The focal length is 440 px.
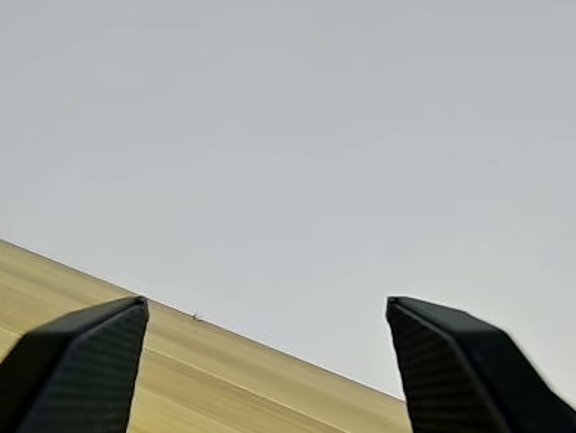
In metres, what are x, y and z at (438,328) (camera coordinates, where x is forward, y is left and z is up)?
(0.076, -0.026, -0.019)

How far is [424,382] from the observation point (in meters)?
0.081

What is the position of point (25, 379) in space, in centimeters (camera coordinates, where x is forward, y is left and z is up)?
(6.1, 3.8, -2.3)

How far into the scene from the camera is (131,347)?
9.1cm

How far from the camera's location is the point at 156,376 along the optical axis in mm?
495

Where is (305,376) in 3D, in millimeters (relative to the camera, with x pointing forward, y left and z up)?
(653, -27, -242)

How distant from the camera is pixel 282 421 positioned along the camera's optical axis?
1.578 ft

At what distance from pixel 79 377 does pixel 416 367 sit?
0.199 ft

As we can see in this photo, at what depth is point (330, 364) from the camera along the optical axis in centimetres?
72.8

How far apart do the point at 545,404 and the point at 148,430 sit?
0.395m

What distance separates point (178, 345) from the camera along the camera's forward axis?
60.6cm

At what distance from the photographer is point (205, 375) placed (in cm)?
54.6

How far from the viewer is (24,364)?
0.207 ft

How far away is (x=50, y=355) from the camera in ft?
0.212
